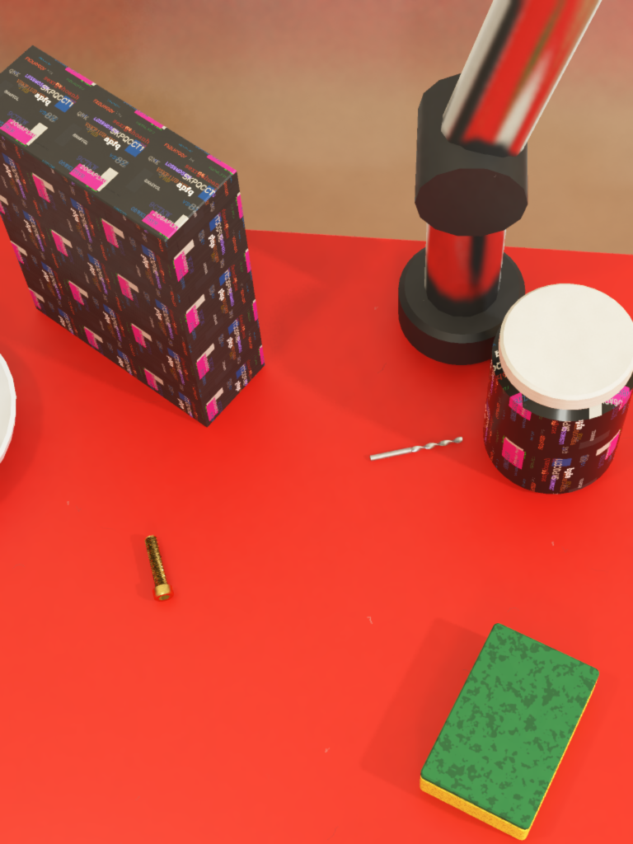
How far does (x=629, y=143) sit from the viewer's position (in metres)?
1.06

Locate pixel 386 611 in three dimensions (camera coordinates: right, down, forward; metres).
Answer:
(0.042, 0.114, 0.882)

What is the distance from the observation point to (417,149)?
836mm

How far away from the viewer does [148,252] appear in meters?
0.80

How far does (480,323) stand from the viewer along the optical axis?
936 mm

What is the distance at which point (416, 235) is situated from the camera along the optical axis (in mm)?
1191

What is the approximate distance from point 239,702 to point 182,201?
29.3 centimetres

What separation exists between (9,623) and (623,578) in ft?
1.22

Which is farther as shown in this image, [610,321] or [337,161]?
[337,161]

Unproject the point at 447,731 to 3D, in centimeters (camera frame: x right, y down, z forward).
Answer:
(7.2, 17.1, 81.3)

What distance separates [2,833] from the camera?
827mm

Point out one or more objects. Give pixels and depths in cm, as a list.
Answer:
- sponge (508, 730): 81.2 cm
- jar (559, 388): 81.3 cm

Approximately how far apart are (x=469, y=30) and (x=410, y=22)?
4.0 centimetres

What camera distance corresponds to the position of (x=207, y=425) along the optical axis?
945 mm

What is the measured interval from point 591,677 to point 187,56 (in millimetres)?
516

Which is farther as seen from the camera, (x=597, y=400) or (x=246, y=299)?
(x=246, y=299)

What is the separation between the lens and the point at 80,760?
0.85m

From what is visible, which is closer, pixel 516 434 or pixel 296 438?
pixel 516 434
